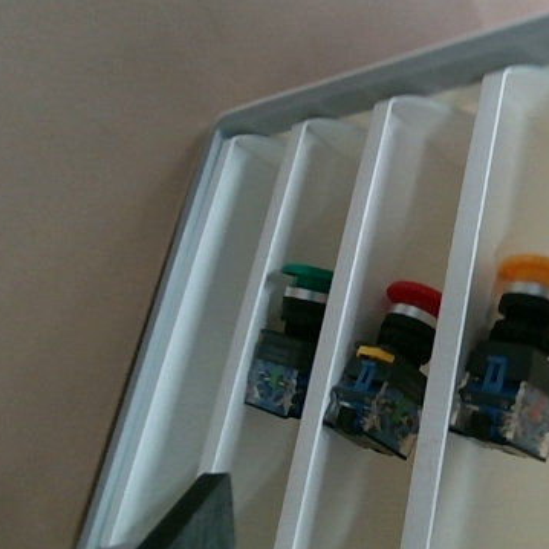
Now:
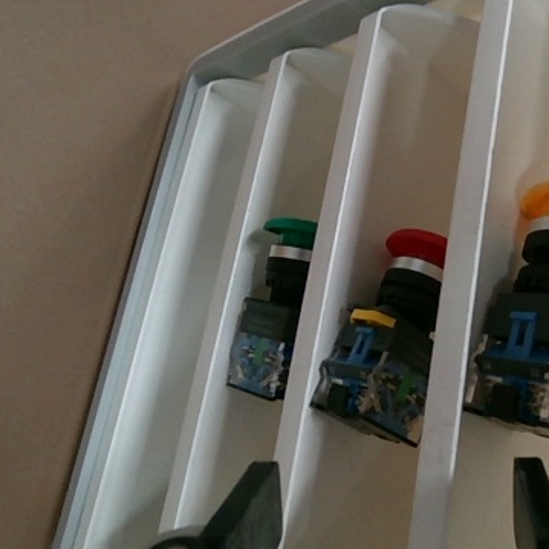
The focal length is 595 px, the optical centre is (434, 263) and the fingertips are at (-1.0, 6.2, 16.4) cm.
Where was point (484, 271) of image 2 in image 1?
[468, 323]
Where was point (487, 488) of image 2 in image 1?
[465, 494]
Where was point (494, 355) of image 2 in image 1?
[473, 389]
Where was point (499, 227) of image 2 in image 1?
[480, 285]
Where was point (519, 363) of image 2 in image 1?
[492, 396]
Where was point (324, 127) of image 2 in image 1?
[333, 181]
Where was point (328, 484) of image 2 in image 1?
[334, 488]
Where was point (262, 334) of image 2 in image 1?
[277, 361]
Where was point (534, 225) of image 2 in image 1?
[508, 287]
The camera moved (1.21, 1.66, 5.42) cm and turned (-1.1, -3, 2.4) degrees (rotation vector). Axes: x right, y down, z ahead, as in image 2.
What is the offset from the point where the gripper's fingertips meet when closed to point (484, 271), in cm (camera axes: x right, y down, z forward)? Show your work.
Same point in image 1: (468, 323)
Lens distortion: small
Corrected for the turn = (468, 323) rotated by (1.1, 3, -2.4) degrees = (502, 310)
Shift in y = 310 - 271 = 39 px
Pixels from centre = 310 - 263 = 47 px
Depth = (focal length × move down - pixels from centre × move ahead) / shift = (595 × 1.66 - 47 × 5.42) / 39 = (987.7 - 254.74) / 39 = 732.96 / 39 = 18.8 cm
Right of the camera = (x - centre x) × depth / focal length = (484 - 434) × 18.8 / 595 = 1.6 cm
Down from the camera = (y - centre y) × depth / focal length = (271 - 263) × 18.8 / 595 = 0.3 cm
Offset = (right, down, depth) - fingertips = (1.6, 0.3, 18.8) - (-1.0, 6.2, 16.4) = (2.6, -5.9, 2.4) cm
Between the fingers? no
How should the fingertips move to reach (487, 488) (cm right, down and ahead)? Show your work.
Same point in image 1: (465, 494)
Lens distortion: small
Corrected for the turn = (465, 494) rotated by (1.1, 3, -2.4) degrees = (505, 480)
Shift in x = 505 - 487 = 18 px
Pixels from centre = 505 - 434 = 71 px
Depth = (focal length × move right - pixels from centre × move ahead) / shift = (595 × 1.21 - 71 × 5.42) / 18 = (719.95 - 384.82) / 18 = 335.13 / 18 = 18.6 cm
Right of the camera = (x - centre x) × depth / focal length = (487 - 434) × 18.6 / 595 = 1.7 cm
Down from the camera = (y - centre y) × depth / focal length = (488 - 263) × 18.6 / 595 = 7.0 cm
Offset = (right, down, depth) - fingertips = (1.7, 7.0, 18.6) - (-1.0, 6.2, 16.4) = (2.7, 0.8, 2.2) cm
Between the fingers? no
